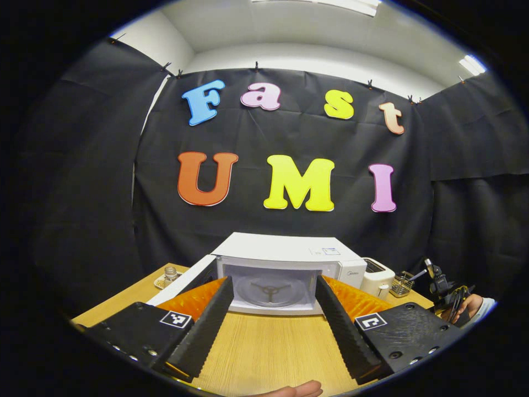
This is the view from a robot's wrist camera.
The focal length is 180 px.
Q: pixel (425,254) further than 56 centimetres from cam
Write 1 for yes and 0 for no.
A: 1
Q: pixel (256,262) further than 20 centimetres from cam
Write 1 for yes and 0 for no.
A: 1
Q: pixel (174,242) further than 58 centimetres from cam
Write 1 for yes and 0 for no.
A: 1
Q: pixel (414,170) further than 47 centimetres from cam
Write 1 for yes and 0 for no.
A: 1
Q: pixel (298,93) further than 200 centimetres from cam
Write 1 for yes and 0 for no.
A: 0
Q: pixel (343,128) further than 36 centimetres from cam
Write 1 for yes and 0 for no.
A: 1
